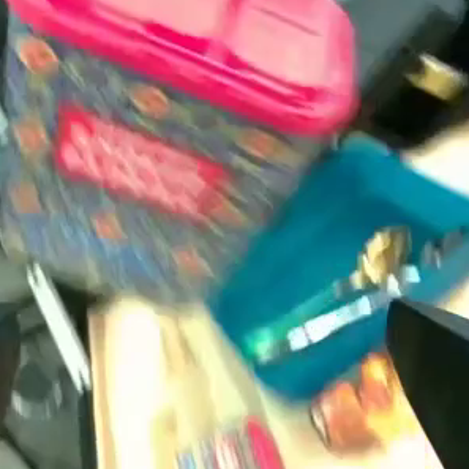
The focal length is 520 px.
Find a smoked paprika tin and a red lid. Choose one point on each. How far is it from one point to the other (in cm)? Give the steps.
Smoked paprika tin: pixel (180, 65), depth ≈ 8.4 cm
Red lid: pixel (226, 30), depth ≈ 8.5 cm
Gap in the image plane ≈ 1.0 cm
Depth gap = 8.5 - 8.4 = 0.1 cm
Total distance = sqrt(gap in the image plane^2 + depth gap^2) = sqrt(1.0^2 + 0.1^2) = 1.0 cm
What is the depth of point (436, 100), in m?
0.182
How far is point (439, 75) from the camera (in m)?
0.169
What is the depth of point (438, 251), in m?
0.498
